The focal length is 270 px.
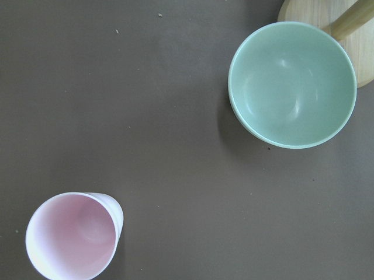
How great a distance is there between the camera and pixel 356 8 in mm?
283

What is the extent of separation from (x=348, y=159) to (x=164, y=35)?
0.272 metres

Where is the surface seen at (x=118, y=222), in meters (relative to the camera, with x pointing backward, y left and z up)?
(-0.253, 0.065, -0.079)

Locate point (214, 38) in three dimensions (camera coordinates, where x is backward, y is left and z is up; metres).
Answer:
(-0.336, -0.034, 0.125)

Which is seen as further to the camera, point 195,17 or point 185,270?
point 195,17

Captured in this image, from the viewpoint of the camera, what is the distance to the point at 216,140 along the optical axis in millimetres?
325

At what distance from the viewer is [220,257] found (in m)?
0.313

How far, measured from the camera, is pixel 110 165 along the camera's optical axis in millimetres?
316

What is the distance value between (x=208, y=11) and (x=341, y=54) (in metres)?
0.162

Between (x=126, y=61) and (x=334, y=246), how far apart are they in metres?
0.334

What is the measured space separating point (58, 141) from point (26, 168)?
4.8 cm

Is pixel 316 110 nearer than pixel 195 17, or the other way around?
pixel 316 110

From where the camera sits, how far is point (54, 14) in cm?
32.9

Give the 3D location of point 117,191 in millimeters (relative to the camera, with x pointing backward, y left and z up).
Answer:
(-314, 82, -60)

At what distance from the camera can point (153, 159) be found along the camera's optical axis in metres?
0.319

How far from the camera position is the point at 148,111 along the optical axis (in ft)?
1.062

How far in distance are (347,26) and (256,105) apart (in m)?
0.135

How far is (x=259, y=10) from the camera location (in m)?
0.342

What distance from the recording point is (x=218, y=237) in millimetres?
315

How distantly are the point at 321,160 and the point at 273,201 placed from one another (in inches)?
3.08
